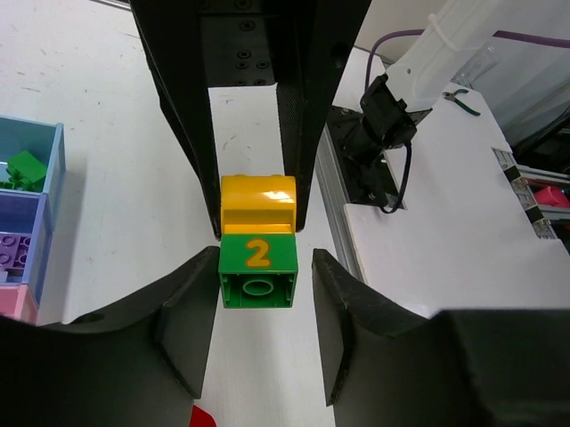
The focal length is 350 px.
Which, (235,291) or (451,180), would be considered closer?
(235,291)

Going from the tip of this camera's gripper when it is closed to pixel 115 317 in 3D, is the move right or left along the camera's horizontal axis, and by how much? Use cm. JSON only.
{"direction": "left", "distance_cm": 3.0}

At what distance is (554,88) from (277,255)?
2759 mm

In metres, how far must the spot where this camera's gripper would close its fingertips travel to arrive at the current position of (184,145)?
0.060

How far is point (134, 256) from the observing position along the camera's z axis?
36.2 centimetres

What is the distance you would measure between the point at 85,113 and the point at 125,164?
0.265ft

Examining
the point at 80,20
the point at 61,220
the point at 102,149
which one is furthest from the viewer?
the point at 80,20

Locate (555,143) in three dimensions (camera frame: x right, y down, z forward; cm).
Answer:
(158.6, -42.0, 198.0)

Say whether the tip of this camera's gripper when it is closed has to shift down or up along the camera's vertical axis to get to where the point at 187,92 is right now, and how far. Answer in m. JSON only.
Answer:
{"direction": "up", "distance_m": 0.060}

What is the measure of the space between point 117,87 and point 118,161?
0.116 meters

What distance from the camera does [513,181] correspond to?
79.7cm

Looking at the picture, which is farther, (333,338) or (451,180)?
(451,180)

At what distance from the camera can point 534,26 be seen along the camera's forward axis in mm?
842

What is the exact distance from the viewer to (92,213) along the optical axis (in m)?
0.362

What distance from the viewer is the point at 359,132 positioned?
0.537m

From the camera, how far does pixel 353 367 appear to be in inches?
2.74

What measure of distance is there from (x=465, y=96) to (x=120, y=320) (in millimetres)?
1040

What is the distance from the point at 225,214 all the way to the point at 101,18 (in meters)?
0.501

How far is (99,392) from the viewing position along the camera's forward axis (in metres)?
0.057

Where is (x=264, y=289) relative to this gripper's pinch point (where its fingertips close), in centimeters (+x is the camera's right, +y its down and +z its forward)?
(0.0, 1.4, 0.1)

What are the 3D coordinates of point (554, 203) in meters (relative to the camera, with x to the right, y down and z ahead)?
(0.647, -0.032, 0.810)

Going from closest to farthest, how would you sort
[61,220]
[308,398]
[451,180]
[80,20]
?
[61,220] → [308,398] → [80,20] → [451,180]

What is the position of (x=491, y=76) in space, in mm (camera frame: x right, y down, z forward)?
(600, -395, 976)

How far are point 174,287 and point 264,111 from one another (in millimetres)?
488

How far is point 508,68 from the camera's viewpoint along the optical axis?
0.965 m

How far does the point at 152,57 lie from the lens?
0.114 meters

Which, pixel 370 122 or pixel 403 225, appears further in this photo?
pixel 403 225
